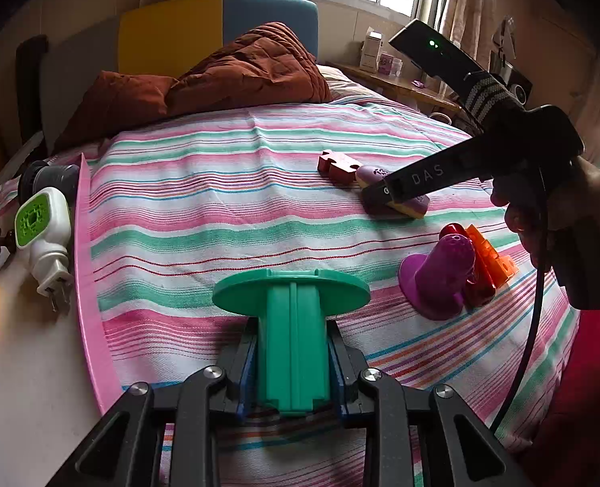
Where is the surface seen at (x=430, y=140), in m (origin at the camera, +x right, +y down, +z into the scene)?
(0.250, -0.201, 0.396)

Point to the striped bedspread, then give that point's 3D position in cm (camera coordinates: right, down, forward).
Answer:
[220, 207], at (-6.1, -2.9, 18.1)

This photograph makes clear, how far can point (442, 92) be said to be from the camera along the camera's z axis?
3.841 feet

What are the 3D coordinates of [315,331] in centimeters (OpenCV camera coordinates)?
(0.6, 3.2, 8.7)

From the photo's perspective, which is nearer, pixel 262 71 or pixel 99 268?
pixel 99 268

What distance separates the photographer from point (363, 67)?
910mm

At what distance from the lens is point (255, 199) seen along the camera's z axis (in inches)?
7.65

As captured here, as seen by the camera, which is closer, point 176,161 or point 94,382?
point 94,382

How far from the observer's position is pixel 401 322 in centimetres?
13.4

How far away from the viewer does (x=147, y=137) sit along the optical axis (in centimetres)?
26.1

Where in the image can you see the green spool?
[291, 323]

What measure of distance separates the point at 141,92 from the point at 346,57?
1237 mm

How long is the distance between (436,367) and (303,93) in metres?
0.46

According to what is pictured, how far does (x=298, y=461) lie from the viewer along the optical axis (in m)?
0.07

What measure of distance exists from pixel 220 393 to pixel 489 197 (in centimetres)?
41.2

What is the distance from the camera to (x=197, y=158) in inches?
9.00

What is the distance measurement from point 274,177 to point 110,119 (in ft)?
0.95

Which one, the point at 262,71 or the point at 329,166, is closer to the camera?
the point at 329,166

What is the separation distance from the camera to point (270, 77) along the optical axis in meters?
0.37
